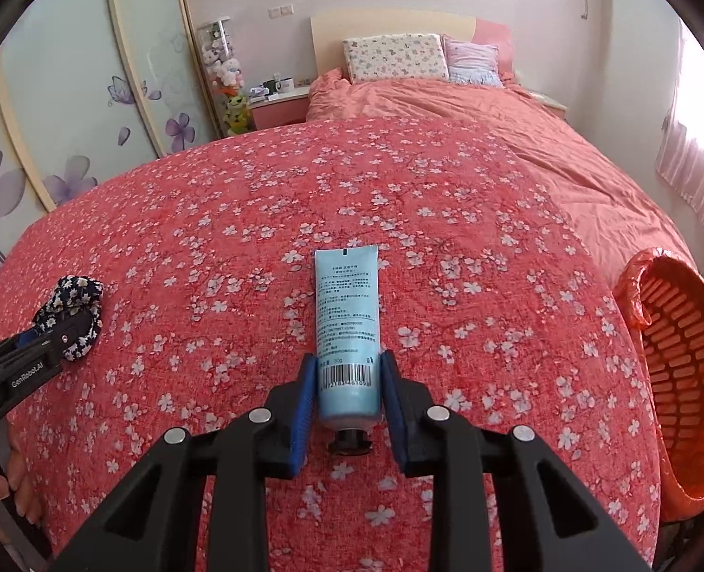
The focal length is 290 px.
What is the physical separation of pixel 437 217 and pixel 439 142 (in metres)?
0.142

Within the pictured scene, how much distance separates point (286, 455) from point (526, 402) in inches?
4.28

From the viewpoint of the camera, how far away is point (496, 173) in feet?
0.747

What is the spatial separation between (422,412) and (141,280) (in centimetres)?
21.4

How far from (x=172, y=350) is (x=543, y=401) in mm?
199

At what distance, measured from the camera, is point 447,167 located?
235mm

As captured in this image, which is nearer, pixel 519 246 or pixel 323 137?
pixel 519 246

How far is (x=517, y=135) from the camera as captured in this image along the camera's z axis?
2.967 feet

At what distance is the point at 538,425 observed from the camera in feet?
0.327

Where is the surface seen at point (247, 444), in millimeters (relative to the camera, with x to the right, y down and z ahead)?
(-27, 41, 63)

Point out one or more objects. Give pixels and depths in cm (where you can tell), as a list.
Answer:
- orange basket (676, 359)
- blue tube (347, 331): 11.8 cm

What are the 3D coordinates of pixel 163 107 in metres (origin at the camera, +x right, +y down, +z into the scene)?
(-1.097, -1.043, 1.152)

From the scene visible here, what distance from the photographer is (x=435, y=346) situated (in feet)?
0.433

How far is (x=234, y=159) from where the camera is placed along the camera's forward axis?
29.0cm

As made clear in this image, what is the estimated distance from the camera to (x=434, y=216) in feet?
0.629

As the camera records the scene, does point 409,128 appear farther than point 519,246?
Yes

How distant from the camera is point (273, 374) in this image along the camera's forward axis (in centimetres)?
12.9

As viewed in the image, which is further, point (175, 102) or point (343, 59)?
point (343, 59)
